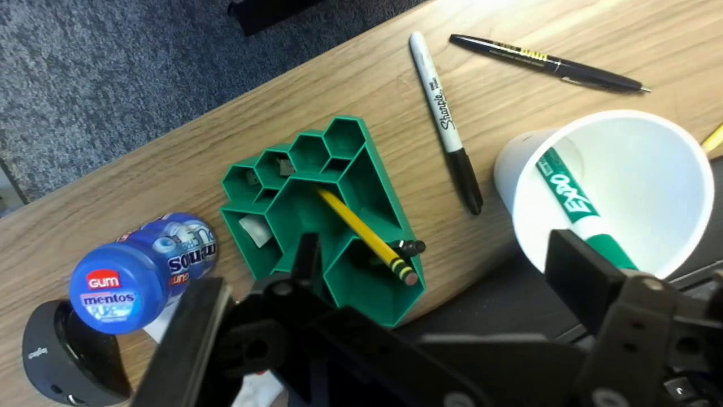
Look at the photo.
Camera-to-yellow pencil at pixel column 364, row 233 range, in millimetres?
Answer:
approx. 228 mm
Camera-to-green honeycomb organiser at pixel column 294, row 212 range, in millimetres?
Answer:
approx. 305 mm
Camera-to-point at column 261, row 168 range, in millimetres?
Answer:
approx. 279 mm
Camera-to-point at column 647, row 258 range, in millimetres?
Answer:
approx. 214 mm
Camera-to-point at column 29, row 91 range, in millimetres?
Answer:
approx. 1082 mm
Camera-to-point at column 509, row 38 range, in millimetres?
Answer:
approx. 283 mm
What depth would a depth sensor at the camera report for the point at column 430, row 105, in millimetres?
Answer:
approx. 292 mm
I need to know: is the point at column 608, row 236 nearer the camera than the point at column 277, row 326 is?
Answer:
nope
